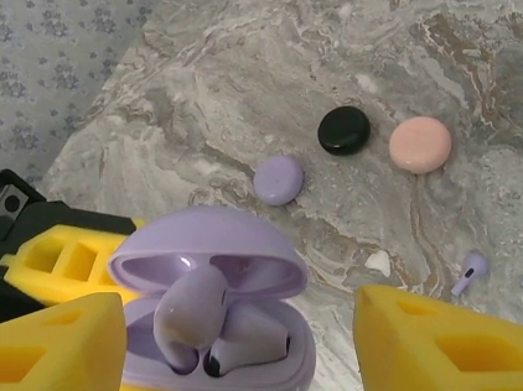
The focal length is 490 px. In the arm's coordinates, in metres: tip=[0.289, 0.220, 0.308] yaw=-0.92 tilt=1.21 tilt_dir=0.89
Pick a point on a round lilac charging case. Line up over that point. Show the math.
Round lilac charging case: pixel (229, 239)
Going straight down, the gripper lands at: (277, 330)
Gap right in the image: about -0.004 m
Gap up in the image: about 0.017 m
Image right, in the arm's axes = (cos(yaw), sin(yaw)) = (cos(-0.92), sin(-0.92)) = (0.606, -0.796)
Image up, in the arm's axes = (-sin(yaw), cos(yaw)) = (0.796, 0.606)
Move = gap right * image right + gap up * image up = -0.004 * (0.606, -0.796) + 0.017 * (0.796, 0.606) = (0.011, 0.013) m
Target = tip + move = (0.289, 0.220) + (0.011, 0.013) = (0.300, 0.233) m
Distance to move = sqrt(0.011^2 + 0.013^2) = 0.017 m
Already lined up (within 0.02 m)? 0.017 < 0.02, so yes
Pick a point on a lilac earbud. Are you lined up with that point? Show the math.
Lilac earbud: pixel (475, 264)
Going straight down, the gripper lands at: (277, 330)
Gap right in the image: about 0.019 m
Gap up in the image: about 0.105 m
Image right, in the arm's axes = (cos(yaw), sin(yaw)) = (cos(-0.92), sin(-0.92)) = (0.606, -0.796)
Image up, in the arm's axes = (-sin(yaw), cos(yaw)) = (0.796, 0.606)
Move = gap right * image right + gap up * image up = 0.019 * (0.606, -0.796) + 0.105 * (0.796, 0.606) = (0.095, 0.049) m
Target = tip + move = (0.289, 0.220) + (0.095, 0.049) = (0.384, 0.269) m
Distance to move = sqrt(0.095^2 + 0.049^2) = 0.107 m
Lined up (within 0.02 m)? 0.107 >= 0.02, so no
